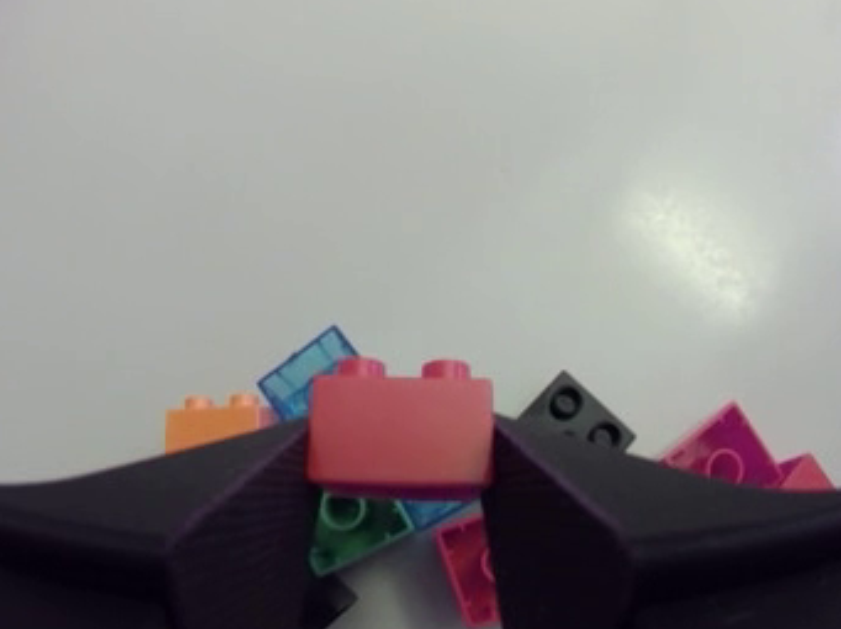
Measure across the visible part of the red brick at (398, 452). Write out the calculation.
Physical span ~ 2.1 cm
Edges: (397, 496), (401, 375)
Apparent span = sqrt((401 - 397)**2 + (496 - 375)**2) = 121 px
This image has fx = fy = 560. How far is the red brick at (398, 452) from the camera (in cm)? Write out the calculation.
Distance from the camera = focal length * physical span / apparent span = 560 * 2.1 / 121 = 9.7 cm
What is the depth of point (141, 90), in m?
0.276
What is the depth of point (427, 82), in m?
0.248
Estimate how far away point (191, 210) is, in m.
0.232
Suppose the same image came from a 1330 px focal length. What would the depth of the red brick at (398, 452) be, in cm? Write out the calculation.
Distance from the camera = focal length * physical span / apparent span = 1330 * 2.1 / 121 = 23.1 cm
